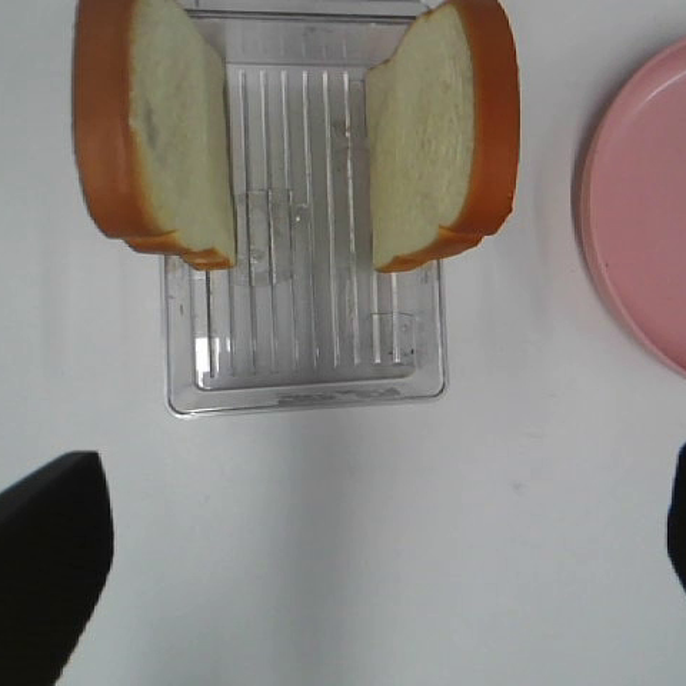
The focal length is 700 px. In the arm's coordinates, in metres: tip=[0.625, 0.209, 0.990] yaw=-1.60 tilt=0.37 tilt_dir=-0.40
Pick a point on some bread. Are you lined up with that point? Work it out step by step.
Bread: at (150, 129)
Spot straight below the gripper: (309, 362)
Gap right in the image ≈ -0.065 m
Gap up in the image ≈ 0.093 m
Image right, in the arm's axes = (cos(yaw), sin(yaw)) = (cos(-1.60), sin(-1.60)) = (-0.029, -1.000)
Image up, in the arm's axes = (-sin(yaw), cos(yaw)) = (1.000, -0.029)
Move = gap right · image right + gap up · image up = -0.065 · (-0.029, -1.000) + 0.093 · (1.000, -0.029) = (0.095, 0.062) m
New position = tip + move = (0.625, 0.209) + (0.095, 0.062) = (0.720, 0.271) m
Distance to move = √(0.095² + 0.062²) = 0.113 m
Lined up (within 0.02 m)? 0.113 ≥ 0.02, so no
